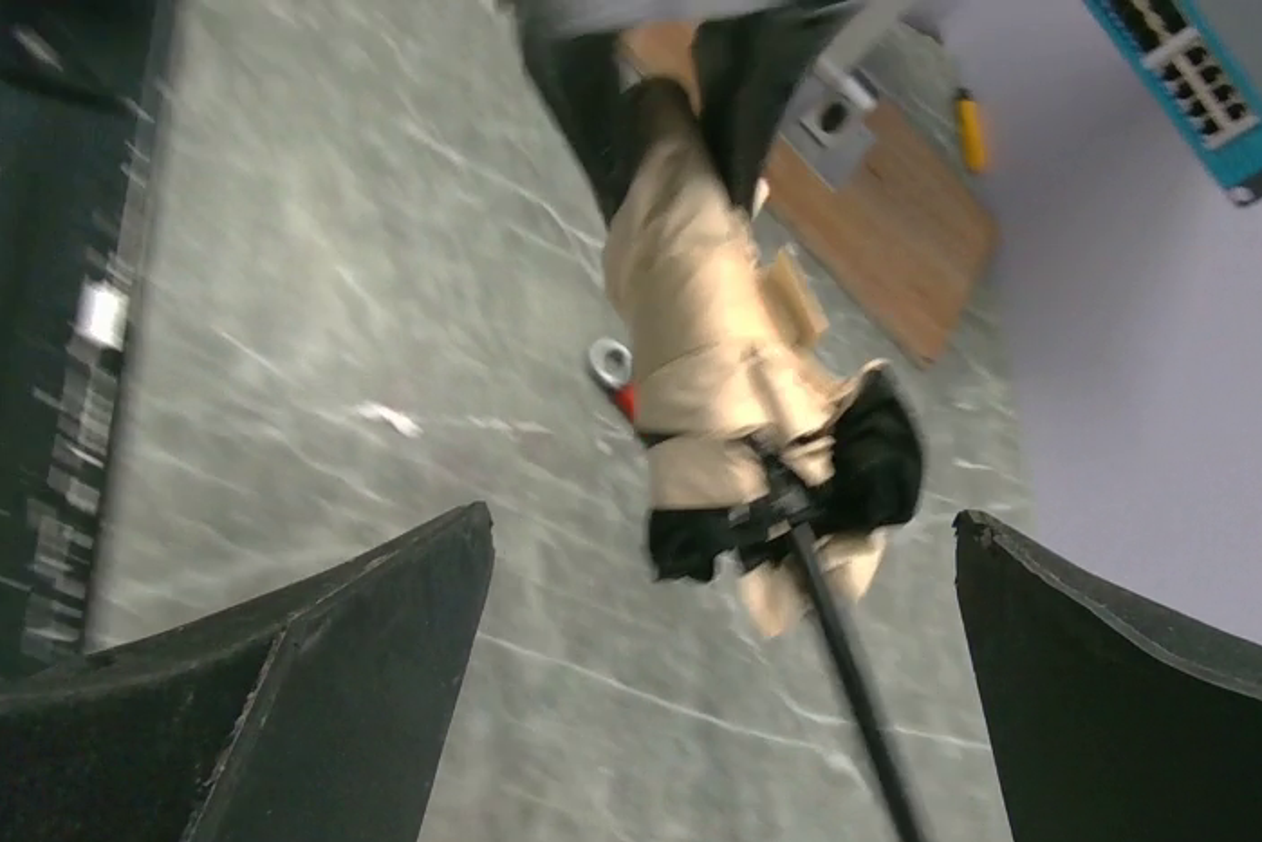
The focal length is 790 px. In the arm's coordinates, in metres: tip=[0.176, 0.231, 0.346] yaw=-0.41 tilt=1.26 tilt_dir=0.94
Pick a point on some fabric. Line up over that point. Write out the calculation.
Fabric: pixel (721, 315)
Going straight down, the gripper lands at: (387, 633)
Offset right in the picture ~ 0.030 m
Offset up in the picture ~ 0.074 m
Picture right, in the arm's axes = (cos(yaw), sin(yaw)) = (cos(-0.41), sin(-0.41)) = (0.917, -0.399)
Picture up, in the arm's axes = (-sin(yaw), cos(yaw)) = (0.399, 0.917)
Move = offset right * picture right + offset up * picture up = 0.030 * (0.917, -0.399) + 0.074 * (0.399, 0.917) = (0.057, 0.056) m
Goal = tip + move = (0.176, 0.231) + (0.057, 0.056) = (0.233, 0.287) m
Length of the move = sqrt(0.057**2 + 0.056**2) = 0.080 m
Lined up before moving (within 0.02 m)? 0.080 >= 0.02, so no
